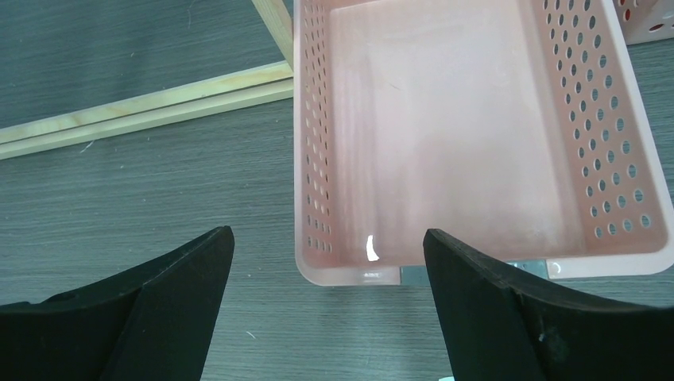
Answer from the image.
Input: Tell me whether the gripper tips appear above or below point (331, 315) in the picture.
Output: above
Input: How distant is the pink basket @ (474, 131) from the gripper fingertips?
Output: 8.1 inches
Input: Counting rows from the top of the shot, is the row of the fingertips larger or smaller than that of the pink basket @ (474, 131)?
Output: larger
